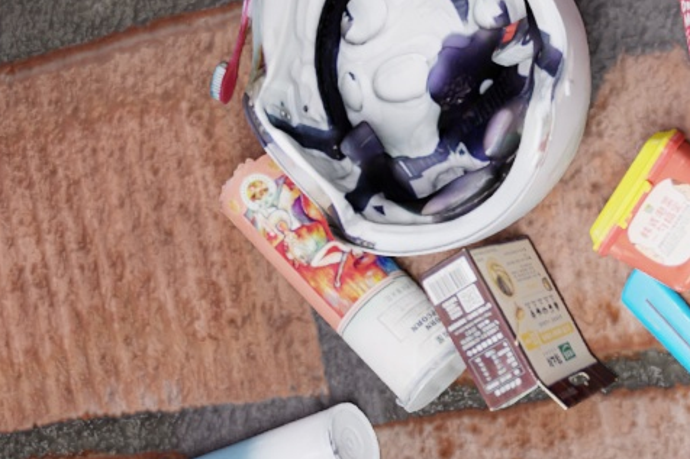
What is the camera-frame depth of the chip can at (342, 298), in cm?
98.6
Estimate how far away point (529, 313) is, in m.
0.891
